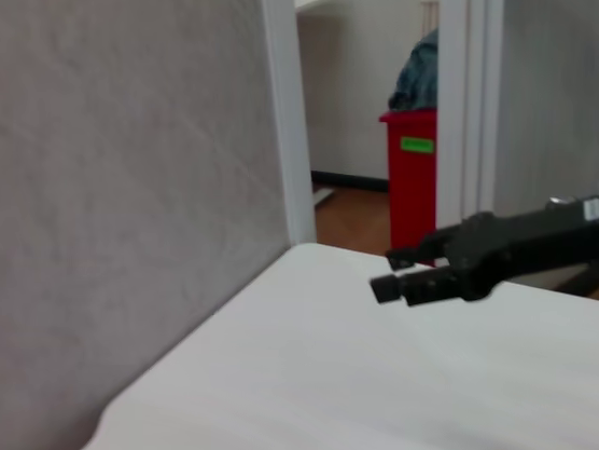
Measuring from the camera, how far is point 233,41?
795 mm

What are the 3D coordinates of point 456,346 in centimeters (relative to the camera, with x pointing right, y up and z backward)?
(17.8, -13.9, -75.4)

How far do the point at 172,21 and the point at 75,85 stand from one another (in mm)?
145

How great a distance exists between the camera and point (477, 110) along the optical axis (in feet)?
4.927

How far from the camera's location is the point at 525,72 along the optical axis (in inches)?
59.48

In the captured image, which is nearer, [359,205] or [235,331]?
[235,331]

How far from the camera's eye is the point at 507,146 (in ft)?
5.095

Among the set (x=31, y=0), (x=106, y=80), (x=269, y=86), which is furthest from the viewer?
(x=269, y=86)

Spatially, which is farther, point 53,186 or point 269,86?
point 269,86

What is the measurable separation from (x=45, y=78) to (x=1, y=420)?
318 millimetres

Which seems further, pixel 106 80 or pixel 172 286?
pixel 172 286

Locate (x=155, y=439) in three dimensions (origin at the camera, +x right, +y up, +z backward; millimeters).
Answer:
(-147, -219, -667)

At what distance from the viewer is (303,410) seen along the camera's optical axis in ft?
2.251

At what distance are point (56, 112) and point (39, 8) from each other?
90 mm

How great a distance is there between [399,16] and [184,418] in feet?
6.152

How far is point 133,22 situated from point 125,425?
1.364ft

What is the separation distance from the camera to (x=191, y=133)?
75.8 centimetres

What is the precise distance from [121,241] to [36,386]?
0.545ft

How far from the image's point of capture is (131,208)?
698mm

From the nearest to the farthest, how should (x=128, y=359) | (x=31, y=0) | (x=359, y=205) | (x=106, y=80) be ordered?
(x=31, y=0)
(x=106, y=80)
(x=128, y=359)
(x=359, y=205)

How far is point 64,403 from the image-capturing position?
0.669 meters

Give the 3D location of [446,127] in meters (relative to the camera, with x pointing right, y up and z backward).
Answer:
(0.346, 0.228, -1.567)

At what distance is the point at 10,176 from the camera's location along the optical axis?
57.2 cm
